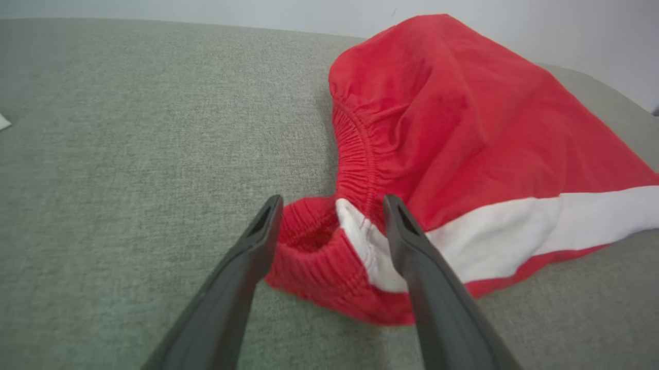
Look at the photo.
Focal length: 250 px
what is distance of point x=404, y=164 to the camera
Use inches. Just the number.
4.9
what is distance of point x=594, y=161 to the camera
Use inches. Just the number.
6.7
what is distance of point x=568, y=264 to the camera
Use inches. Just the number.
5.6
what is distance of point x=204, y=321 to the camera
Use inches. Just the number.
2.3
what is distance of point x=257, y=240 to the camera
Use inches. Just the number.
3.2
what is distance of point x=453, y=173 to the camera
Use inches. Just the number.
4.9
